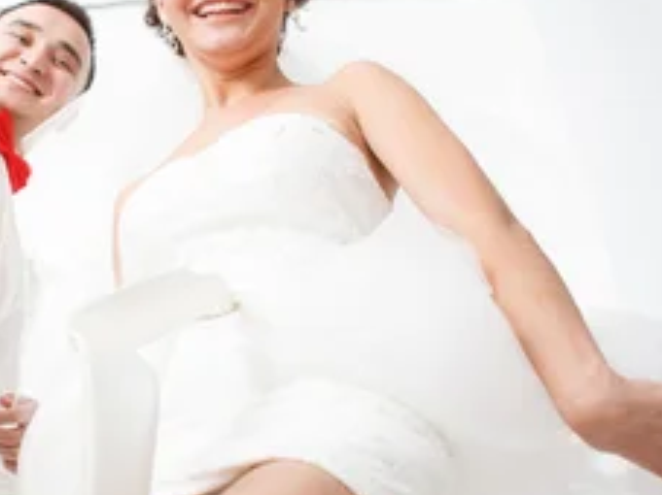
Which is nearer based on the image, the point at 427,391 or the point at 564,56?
the point at 427,391

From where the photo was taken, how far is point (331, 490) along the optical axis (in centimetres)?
78

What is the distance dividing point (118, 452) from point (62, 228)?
98cm

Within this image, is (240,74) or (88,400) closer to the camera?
(88,400)

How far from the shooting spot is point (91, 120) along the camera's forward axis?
5.90ft

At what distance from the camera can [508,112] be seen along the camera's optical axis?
1810mm

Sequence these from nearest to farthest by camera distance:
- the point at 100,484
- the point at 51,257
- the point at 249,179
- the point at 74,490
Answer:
1. the point at 100,484
2. the point at 74,490
3. the point at 249,179
4. the point at 51,257

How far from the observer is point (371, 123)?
45.6 inches

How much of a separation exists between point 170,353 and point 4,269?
43 centimetres

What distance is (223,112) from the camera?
1300 millimetres

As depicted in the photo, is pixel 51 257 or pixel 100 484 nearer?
pixel 100 484

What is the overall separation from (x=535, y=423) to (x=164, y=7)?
2.31ft

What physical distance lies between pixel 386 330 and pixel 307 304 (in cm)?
8

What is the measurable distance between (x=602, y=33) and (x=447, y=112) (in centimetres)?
35

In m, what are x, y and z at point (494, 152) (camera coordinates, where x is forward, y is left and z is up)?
(1.69, -0.23, 0.14)

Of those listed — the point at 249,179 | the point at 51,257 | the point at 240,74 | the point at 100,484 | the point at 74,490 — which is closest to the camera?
the point at 100,484

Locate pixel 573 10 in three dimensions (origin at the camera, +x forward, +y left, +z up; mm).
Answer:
(2032, -406, 410)

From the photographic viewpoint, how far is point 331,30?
2.00 meters

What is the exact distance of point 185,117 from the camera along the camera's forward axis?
67.2 inches

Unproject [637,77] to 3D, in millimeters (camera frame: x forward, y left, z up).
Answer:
(1812, -455, 259)

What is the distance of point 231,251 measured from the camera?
3.52 feet

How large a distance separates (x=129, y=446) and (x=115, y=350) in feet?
0.28

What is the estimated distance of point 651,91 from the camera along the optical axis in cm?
177
